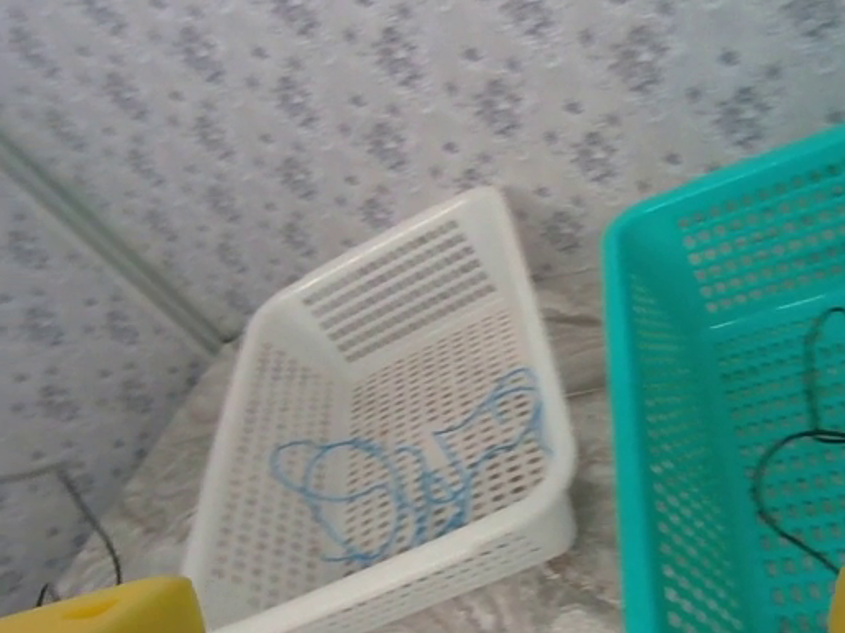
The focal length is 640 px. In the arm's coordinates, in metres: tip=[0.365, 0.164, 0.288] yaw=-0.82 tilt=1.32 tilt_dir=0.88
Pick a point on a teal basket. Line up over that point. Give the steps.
Teal basket: at (637, 456)
Where the gripper would land: below the image
Offset right in the image ≈ -0.013 m
Offset up in the image ≈ 0.149 m
Image right, in the arm's axes = (cos(yaw), sin(yaw)) = (cos(-0.82), sin(-0.82)) = (0.682, -0.731)
Image up, in the arm's axes = (-sin(yaw), cos(yaw)) = (0.731, 0.682)
Move = offset right × image right + offset up × image up = -0.013 × (0.682, -0.731) + 0.149 × (0.731, 0.682) = (0.100, 0.111) m
Target = tip + move = (0.365, 0.164) + (0.100, 0.111) = (0.465, 0.275) m
Length of the move = √(0.100² + 0.111²) = 0.149 m
Lined up before moving (within 0.02 m)? 0.149 ≥ 0.02, so no
